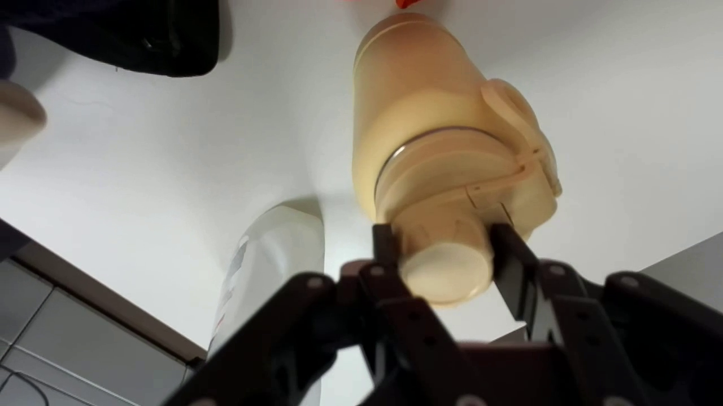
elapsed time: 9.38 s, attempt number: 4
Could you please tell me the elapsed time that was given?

The elapsed time given was 9.38 s.

Guess how far the bottle at pixel <414, 96> is from the lens. Give it in inches. A rough figure will do. Use a full sentence.

The estimated depth of the bottle at pixel <414, 96> from the camera is 8 in.

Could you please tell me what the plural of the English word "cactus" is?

The plural of "cactus" is "cacti", although "cactuses" is also accepted.

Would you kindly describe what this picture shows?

A dark gripper is closed around the top of a peach-coloured container on a white surface, with a white bottle and a dark item nearby.

Measure the bottle at pixel <414, 96> to point <669, 53>, straight line. Give it in inches. A rough figure will do. Use a full sentence.

A straight line from the bottle at pixel <414, 96> to point <669, 53> would be 15 in long.

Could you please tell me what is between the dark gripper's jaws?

The top of a peach-coloured container

